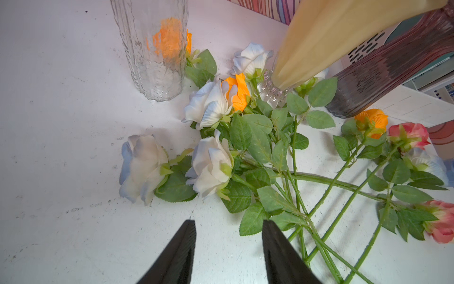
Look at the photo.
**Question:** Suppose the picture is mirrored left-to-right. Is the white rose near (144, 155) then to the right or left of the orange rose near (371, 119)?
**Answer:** right

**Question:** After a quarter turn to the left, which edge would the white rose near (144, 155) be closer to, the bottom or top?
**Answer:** bottom

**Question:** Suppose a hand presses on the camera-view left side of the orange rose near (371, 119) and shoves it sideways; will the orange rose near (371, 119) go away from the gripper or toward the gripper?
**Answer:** away from the gripper

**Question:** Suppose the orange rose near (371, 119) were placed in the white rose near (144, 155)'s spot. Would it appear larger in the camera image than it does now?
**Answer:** yes

